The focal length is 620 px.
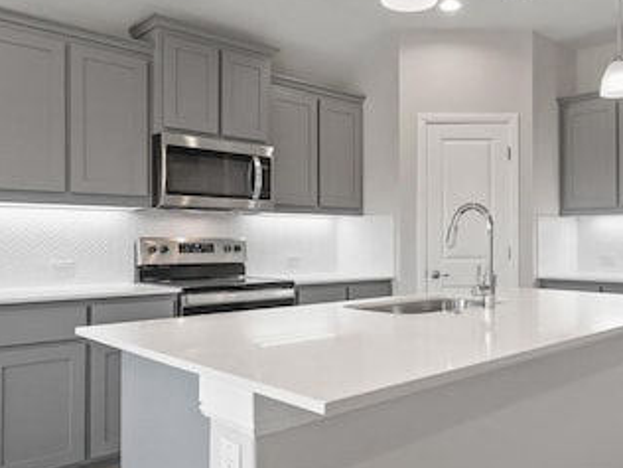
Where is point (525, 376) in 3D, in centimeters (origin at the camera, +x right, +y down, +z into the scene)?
(70, 46, 196)

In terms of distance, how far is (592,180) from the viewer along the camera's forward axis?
4482 millimetres

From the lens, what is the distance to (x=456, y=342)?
5.43 feet

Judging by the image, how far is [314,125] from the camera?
15.2 feet

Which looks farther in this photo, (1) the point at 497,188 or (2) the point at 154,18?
(1) the point at 497,188

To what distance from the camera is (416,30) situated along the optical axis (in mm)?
4553

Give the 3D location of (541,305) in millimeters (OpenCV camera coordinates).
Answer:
(961, 297, 2492)

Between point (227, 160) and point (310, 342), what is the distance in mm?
2546

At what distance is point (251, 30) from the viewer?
14.0ft

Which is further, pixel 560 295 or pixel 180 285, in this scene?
pixel 180 285

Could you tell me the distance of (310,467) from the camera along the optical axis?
141 centimetres

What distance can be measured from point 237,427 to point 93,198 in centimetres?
253

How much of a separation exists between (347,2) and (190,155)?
57.5 inches

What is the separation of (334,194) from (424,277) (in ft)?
3.05

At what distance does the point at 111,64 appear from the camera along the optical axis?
11.9 feet

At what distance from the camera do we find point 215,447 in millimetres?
1420

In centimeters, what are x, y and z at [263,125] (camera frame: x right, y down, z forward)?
(-31, -72, 420)

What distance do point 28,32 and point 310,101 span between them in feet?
6.23

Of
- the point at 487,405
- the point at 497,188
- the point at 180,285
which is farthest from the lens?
the point at 497,188

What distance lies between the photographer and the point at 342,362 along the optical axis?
55.2 inches

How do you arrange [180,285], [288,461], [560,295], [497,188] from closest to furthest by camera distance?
[288,461] → [560,295] → [180,285] → [497,188]

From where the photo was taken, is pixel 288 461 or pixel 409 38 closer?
pixel 288 461

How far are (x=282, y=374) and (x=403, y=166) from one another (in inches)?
136
